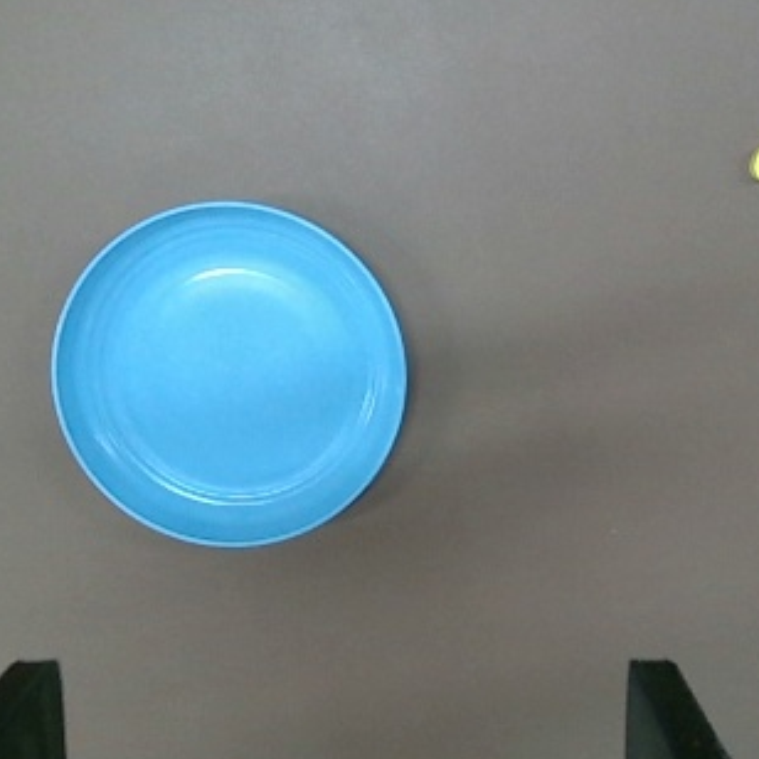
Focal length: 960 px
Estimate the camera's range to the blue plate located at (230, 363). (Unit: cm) 55.1
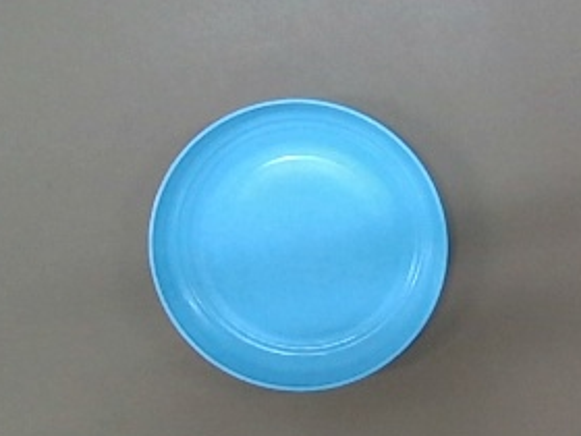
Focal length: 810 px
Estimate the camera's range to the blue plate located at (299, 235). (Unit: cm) 54.9
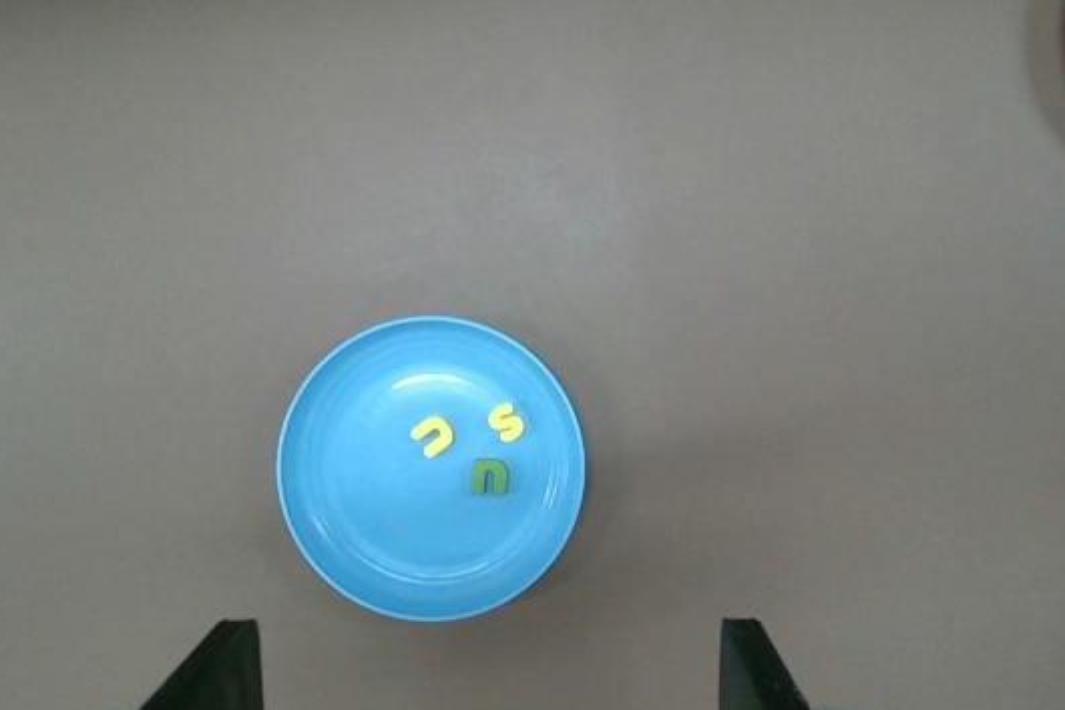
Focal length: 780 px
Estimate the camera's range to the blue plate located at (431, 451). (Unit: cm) 51.4
